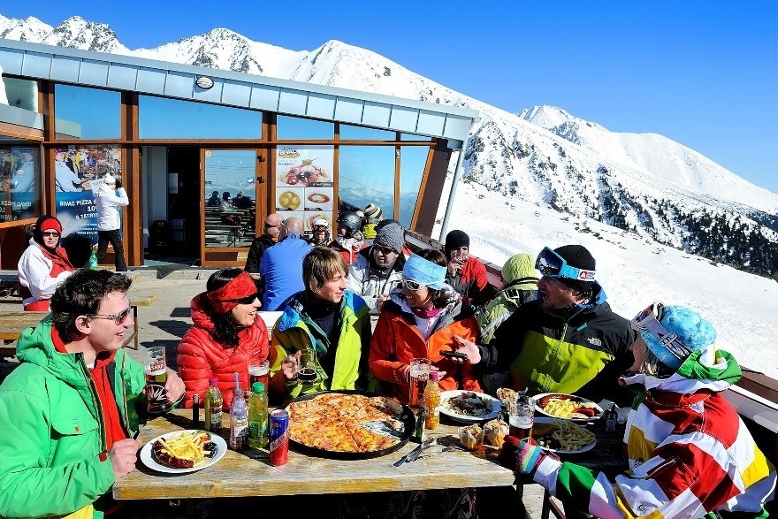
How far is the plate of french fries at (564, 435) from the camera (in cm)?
264.6
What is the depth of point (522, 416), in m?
2.490
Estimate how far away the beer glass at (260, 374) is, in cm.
263.1
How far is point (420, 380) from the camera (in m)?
2.848
